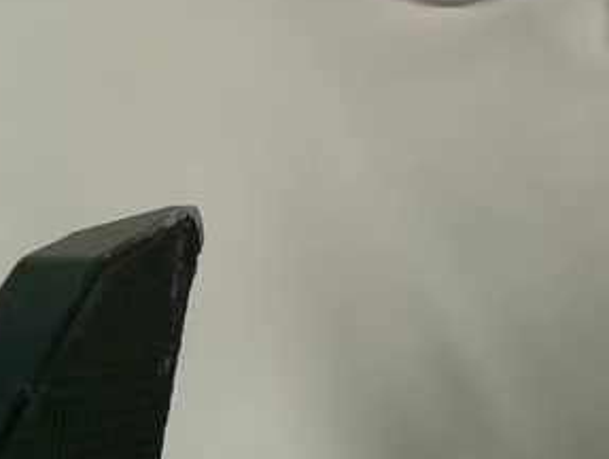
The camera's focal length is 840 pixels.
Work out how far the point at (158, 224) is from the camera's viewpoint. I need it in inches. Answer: It's 3.7 in away.
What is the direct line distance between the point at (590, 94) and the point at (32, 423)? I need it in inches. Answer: Roughly 8.5 in.
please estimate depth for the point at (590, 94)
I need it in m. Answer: I'd estimate 0.245 m.
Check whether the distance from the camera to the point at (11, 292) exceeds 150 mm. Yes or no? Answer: No
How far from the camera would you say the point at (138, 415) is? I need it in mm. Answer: 84 mm.
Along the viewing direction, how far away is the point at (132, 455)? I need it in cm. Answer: About 8.2 cm from the camera.
